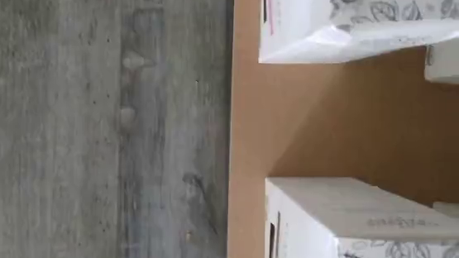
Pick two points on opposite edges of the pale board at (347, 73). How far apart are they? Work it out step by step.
Real size ≈ 14.2 cm
Edges: (232, 72), (422, 74)
Apparent size = √((422 − 232)² + (74 − 72)²) = 190 px
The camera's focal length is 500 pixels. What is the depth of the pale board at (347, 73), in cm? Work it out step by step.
Depth = focal length × real size / apparent size = 500 × 14.2 / 190 = 37.4 cm
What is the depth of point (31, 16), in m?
0.438
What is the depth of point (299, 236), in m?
0.251
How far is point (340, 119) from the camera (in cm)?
37.5
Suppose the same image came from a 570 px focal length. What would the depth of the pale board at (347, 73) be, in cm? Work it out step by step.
Depth = focal length × real size / apparent size = 570 × 14.2 / 190 = 42.6 cm
